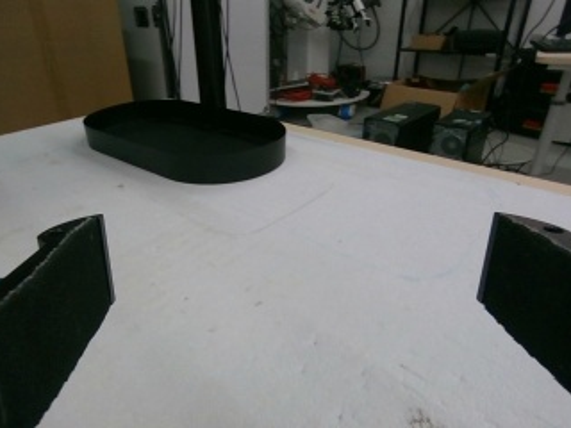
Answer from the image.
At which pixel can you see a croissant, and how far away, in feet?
The camera can't see the croissant from here.
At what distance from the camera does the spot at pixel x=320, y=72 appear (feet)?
approx. 10.1 feet
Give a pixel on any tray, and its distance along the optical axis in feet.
x=188, y=145, 1.6 feet
